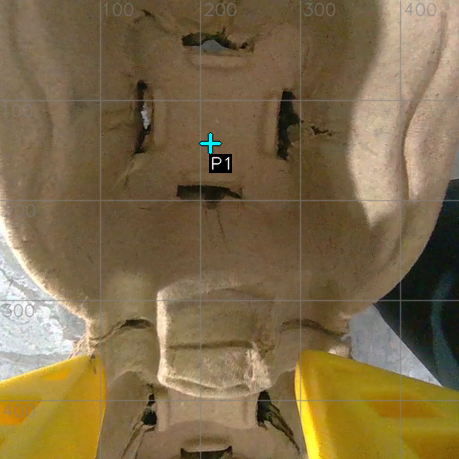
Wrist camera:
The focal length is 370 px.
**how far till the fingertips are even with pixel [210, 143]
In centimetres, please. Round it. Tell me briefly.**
Estimated 5 cm.

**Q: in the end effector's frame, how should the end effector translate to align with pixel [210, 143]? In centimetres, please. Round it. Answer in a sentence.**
Move the gripper 0 cm to the right and 5 cm up.

